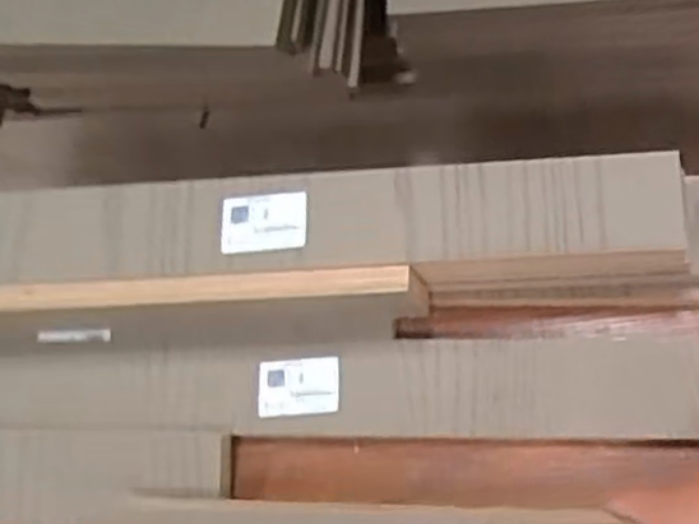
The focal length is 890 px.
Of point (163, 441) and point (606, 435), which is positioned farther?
point (163, 441)

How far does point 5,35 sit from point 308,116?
553 mm

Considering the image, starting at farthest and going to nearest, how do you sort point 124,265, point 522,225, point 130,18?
point 130,18, point 124,265, point 522,225

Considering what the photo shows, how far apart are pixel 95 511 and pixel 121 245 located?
7.62 inches

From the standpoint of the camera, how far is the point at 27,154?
1.531 metres

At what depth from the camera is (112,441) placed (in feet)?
2.280

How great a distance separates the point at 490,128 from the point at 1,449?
3.060 ft

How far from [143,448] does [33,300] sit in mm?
129

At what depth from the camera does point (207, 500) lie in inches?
25.37

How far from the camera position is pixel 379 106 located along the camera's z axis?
54.84 inches

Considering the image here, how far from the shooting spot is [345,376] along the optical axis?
666 mm

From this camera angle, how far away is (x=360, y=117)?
1421 mm

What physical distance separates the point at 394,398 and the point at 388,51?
64.7 centimetres

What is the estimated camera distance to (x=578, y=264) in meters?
0.595

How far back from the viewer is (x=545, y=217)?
58.8cm

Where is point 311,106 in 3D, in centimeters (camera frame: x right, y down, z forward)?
(-5.3, -24.3, 141.9)

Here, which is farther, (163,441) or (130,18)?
(130,18)

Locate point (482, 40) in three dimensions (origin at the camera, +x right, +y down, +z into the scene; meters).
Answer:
(0.155, -0.258, 1.020)

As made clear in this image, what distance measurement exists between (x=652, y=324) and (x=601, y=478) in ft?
0.391

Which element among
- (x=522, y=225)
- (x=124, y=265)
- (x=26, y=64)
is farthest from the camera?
(x=26, y=64)

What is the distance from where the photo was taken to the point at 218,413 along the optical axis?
681 millimetres

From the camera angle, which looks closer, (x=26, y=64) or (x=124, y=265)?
(x=124, y=265)

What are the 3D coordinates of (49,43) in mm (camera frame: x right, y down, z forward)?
(-291, -218, 957)
